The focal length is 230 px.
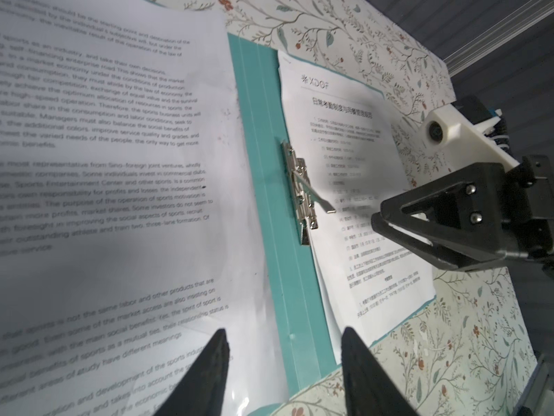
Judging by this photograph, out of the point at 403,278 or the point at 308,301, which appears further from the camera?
the point at 403,278

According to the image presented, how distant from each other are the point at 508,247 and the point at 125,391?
0.819 feet

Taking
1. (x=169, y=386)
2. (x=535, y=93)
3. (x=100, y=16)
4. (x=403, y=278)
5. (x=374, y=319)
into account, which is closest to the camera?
(x=169, y=386)

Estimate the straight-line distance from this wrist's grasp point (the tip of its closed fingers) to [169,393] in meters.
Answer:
0.097

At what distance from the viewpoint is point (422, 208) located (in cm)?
21.1

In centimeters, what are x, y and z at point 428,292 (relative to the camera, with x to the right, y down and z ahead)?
(20.9, 10.9, 31.5)

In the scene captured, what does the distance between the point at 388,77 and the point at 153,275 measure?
0.456 m

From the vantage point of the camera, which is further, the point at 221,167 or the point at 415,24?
the point at 415,24

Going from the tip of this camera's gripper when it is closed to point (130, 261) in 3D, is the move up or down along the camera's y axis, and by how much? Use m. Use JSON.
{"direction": "up", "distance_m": 0.020}

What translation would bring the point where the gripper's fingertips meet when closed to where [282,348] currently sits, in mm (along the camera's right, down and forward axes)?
(2, 54, 92)

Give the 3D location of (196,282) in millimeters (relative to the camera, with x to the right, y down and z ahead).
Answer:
(-56, 48, 164)

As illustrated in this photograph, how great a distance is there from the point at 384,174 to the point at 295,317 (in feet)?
0.735

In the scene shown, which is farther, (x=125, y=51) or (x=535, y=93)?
(x=535, y=93)

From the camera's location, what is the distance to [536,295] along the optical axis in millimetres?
533

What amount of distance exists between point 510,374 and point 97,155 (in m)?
0.665

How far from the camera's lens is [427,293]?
1.028 ft

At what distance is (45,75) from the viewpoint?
145 millimetres

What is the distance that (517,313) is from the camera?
19.27 inches

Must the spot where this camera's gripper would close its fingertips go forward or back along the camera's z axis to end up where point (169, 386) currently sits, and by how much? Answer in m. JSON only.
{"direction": "forward", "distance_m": 0.048}

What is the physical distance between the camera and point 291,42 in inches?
11.10

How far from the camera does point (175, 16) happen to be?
0.664 feet

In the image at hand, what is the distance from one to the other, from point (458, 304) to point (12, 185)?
0.513 metres

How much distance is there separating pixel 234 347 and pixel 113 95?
18.3cm

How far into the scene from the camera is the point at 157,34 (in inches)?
7.47

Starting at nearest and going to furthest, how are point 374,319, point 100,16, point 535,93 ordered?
point 100,16 → point 374,319 → point 535,93

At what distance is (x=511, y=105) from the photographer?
22.29 inches

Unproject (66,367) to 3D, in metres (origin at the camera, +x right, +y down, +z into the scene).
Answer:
(-0.107, 0.076, 0.122)
